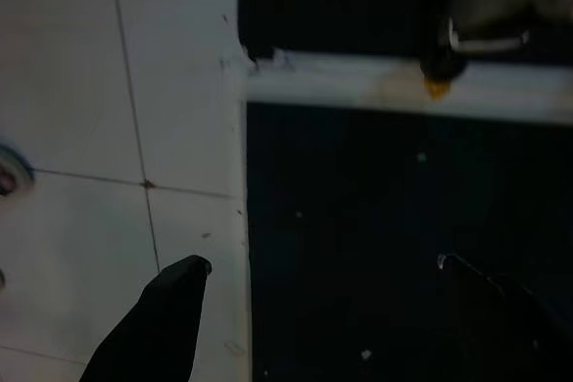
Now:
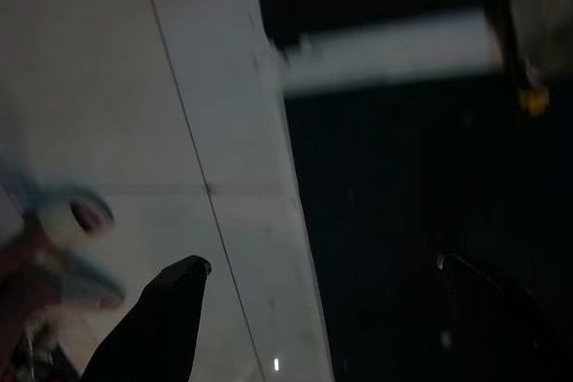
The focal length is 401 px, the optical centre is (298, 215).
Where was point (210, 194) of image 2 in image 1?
[147, 189]
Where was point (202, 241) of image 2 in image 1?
[129, 238]
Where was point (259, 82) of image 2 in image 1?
[222, 85]
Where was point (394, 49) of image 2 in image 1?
[366, 81]
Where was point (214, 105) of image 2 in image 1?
[168, 99]
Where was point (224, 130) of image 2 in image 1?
[174, 127]
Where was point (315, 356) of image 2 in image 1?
[236, 361]
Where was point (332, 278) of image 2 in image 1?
[266, 288]
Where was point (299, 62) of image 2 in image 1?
[269, 73]
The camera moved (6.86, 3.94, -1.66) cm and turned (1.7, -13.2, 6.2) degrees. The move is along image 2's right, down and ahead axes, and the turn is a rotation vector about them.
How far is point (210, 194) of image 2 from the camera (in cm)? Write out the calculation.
Same point in image 1: (147, 189)
Lens distortion: small
Without the rotation = (147, 189) rotated by (-1.7, 13.2, -6.2) degrees = (244, 213)
Parallax in x = 244 - 210 = 34 px
Pixels from centre = 244 - 298 = -54 px
Depth = (focal length * move right - pixels from centre * move ahead) / parallax = (401 * 6.86 - (-54) * (-1.66)) / 34 = (2750.86 - 89.64) / 34 = 2661.22 / 34 = 78.3 cm
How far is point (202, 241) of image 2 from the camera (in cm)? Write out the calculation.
Same point in image 1: (129, 238)
Lens distortion: small
Without the rotation = (129, 238) rotated by (-1.7, 13.2, -6.2) degrees = (233, 260)
Parallax in x = 233 - 202 = 31 px
Pixels from centre = 233 - 298 = -65 px
Depth = (focal length * move right - pixels from centre * move ahead) / parallax = (401 * 6.86 - (-65) * (-1.66)) / 31 = (2750.86 - 107.9) / 31 = 2642.96 / 31 = 85.3 cm
